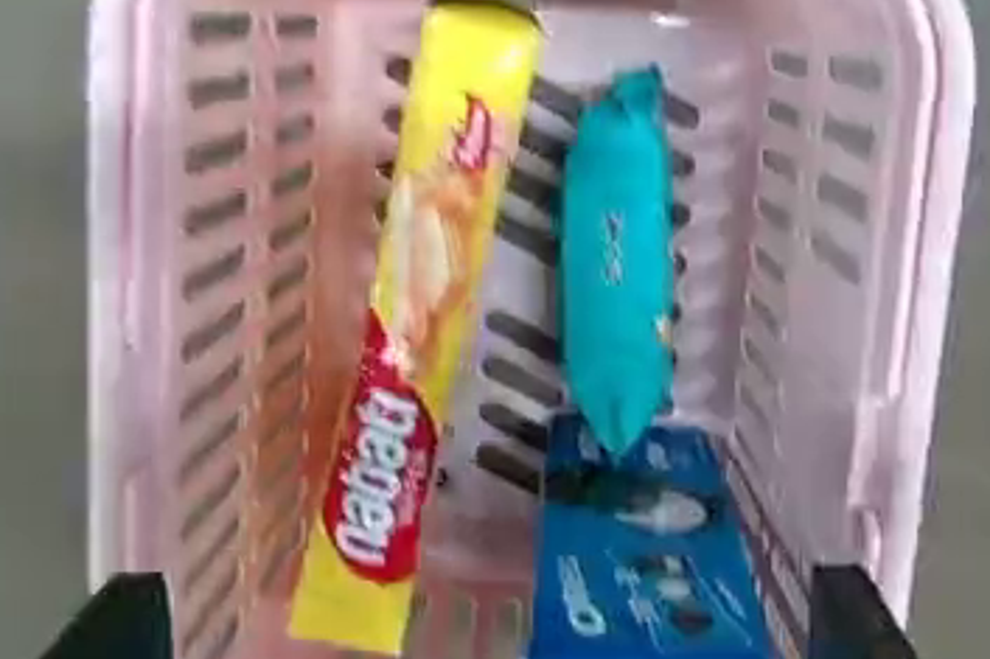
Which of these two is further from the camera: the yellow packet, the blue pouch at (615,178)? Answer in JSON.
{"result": "blue pouch"}
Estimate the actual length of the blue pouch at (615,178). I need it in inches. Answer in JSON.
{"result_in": 5.1}
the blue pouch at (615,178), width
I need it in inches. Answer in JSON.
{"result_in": 1.4}
